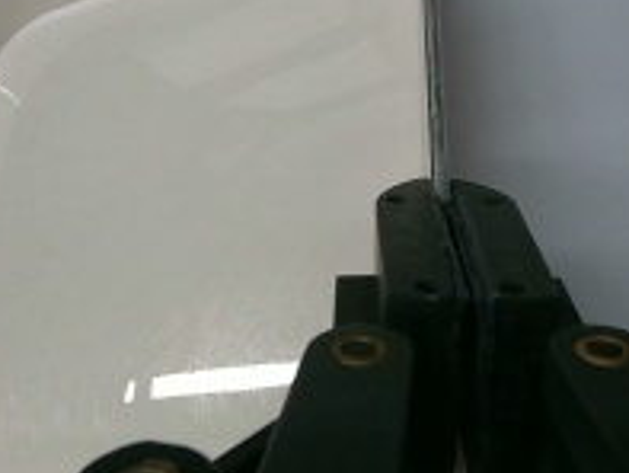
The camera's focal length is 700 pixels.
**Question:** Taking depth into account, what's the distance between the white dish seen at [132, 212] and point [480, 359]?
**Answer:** approx 10.2 centimeters

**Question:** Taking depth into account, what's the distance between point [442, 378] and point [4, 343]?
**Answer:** approx 11.7 centimeters

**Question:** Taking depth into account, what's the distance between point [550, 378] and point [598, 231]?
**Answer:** approx 4.8 centimeters

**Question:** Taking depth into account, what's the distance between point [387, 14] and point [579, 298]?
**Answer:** approx 6.9 centimeters

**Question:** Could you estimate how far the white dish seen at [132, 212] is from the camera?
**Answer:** I'd say 15.9 centimeters.

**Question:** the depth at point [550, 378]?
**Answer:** Roughly 7.0 centimeters.

